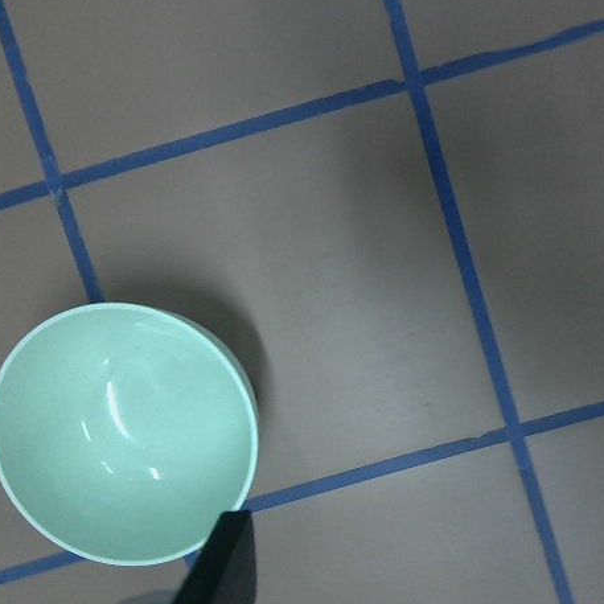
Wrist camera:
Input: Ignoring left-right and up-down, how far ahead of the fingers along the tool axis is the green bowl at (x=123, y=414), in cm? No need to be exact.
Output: approx. 23 centimetres
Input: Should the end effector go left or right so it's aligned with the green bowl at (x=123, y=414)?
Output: left
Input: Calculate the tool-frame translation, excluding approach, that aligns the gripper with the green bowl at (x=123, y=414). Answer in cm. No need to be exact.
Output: left 18 centimetres, down 4 centimetres
